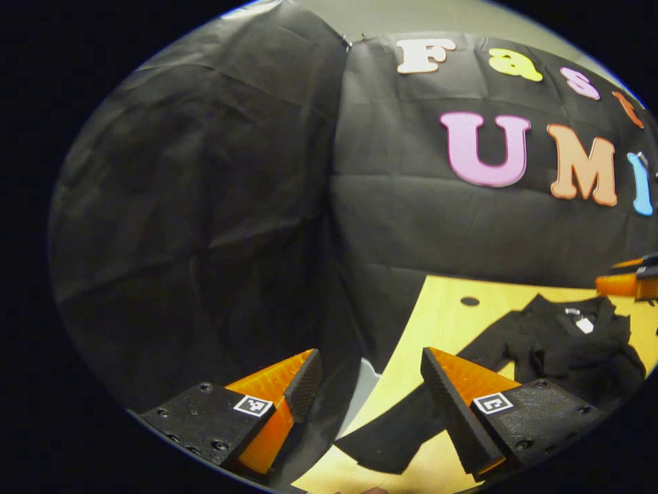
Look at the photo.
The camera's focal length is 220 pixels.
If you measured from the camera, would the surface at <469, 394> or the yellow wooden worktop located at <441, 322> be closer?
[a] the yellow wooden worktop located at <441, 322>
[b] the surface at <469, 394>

b

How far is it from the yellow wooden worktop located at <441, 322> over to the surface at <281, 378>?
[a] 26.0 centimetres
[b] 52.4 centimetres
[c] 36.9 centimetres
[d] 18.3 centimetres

c

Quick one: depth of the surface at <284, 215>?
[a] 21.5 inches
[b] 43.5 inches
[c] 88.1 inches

a

